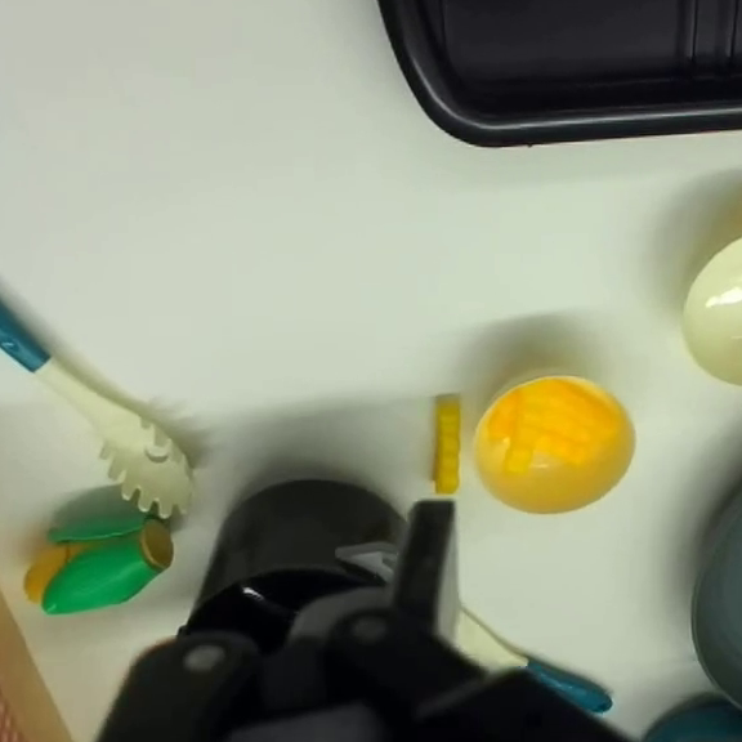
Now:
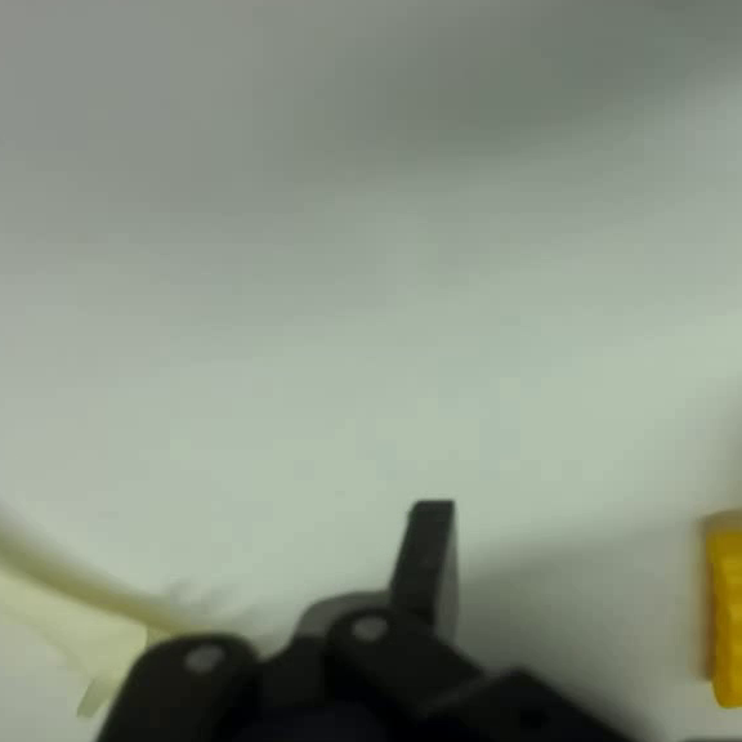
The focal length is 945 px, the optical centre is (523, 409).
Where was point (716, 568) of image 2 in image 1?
[439, 421]
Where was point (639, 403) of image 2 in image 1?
[405, 334]
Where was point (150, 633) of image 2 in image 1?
[142, 422]
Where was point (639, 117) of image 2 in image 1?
[413, 205]
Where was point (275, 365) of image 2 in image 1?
[225, 293]
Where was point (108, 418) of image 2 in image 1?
[137, 308]
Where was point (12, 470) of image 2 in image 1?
[81, 328]
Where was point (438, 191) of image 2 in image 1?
[316, 224]
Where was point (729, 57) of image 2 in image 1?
[456, 185]
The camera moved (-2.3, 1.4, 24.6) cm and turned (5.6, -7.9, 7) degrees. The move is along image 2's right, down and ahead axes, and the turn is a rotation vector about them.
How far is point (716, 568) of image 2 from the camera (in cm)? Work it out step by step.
Same point in image 1: (439, 421)
Lens distortion: small
With the camera's turn undone = (439, 421) rotated by (-5.6, 7.9, -7) degrees = (577, 516)
Disparity in x = 577 - 716 = -139 px
Pixels from centre = 577 - 523 = 54 px
Depth = (focal length * move right - pixels from centre * move ahead) / disparity = (945 * (-2.3) - 54 * 24.6) / (-139) = (-2173.5 - 1328.4) / (-139) = -3501.9 / (-139) = 25.2 cm
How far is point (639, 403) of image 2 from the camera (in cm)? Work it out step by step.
Same point in image 1: (405, 334)
Lens distortion: small
With the camera's turn undone = (405, 334) rotated by (-5.6, 7.9, -7) degrees = (533, 434)
Disparity in x = 533 - 639 = -106 px
Pixels from centre = 533 - 523 = 10 px
Depth = (focal length * move right - pixels from centre * move ahead) / disparity = (945 * (-2.3) - 10 * 24.6) / (-106) = (-2173.5 - 246) / (-106) = -2419.5 / (-106) = 22.8 cm
